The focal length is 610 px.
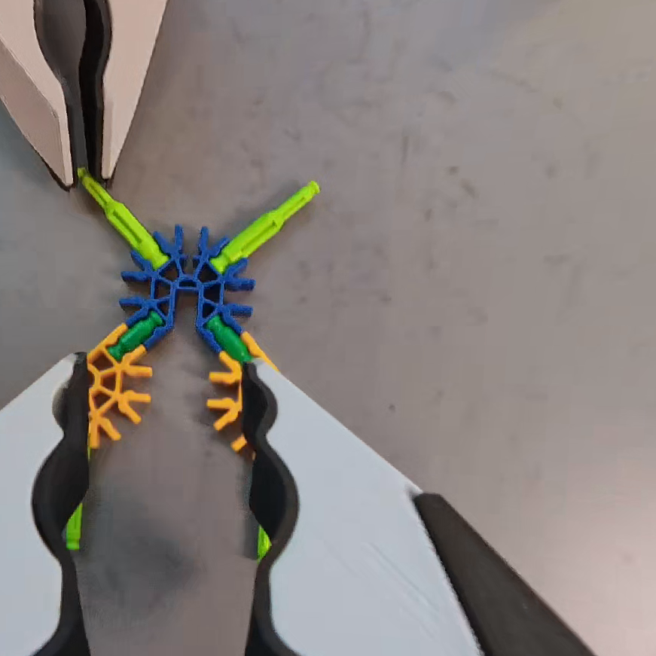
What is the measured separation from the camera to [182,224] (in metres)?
0.178

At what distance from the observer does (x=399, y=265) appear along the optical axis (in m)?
0.189

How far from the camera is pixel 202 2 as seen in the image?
19.3 cm

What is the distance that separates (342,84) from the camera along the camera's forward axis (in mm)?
197

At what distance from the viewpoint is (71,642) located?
0.061 m

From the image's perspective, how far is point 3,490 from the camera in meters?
0.081

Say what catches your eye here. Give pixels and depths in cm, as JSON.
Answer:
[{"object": "lime rod", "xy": [120, 216], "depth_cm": 16.8}, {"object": "blue connector", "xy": [187, 283], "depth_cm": 17.0}]

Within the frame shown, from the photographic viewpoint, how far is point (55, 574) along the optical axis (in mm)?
69

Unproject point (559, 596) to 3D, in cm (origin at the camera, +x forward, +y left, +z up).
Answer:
(17.9, -6.1, -7.6)

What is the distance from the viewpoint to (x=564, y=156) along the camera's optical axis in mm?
206
